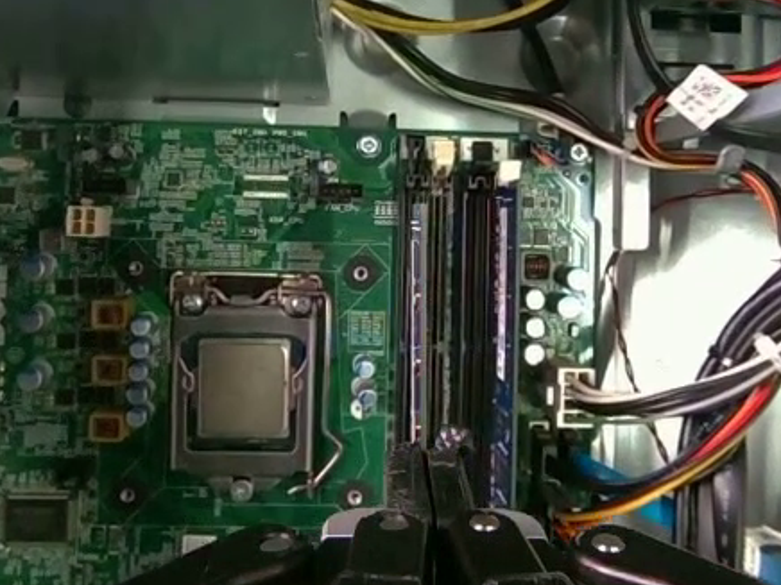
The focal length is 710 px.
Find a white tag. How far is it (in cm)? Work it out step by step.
Location: (708, 95)
Opposite edges: (686, 79), (726, 115)
Size in pixels = √((726 − 686)² + (115 − 79)²) = 54 px
Real size ≈ 1.3 cm
Distance from the camera = focal length × real size / size in pixels = 710 × 1.3 / 54 = 17.1 cm
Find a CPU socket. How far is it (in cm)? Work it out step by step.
Location: (249, 330)
Opposite edges: (250, 274), (250, 478)
Size in pixels = 478 − 274 = 204 px
Real size ≈ 6.7 cm
Distance from the camera = focal length × real size / size in pixels = 710 × 6.7 / 204 = 23.3 cm
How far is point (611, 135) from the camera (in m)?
0.237
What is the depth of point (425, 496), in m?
0.124
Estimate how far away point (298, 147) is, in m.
0.242
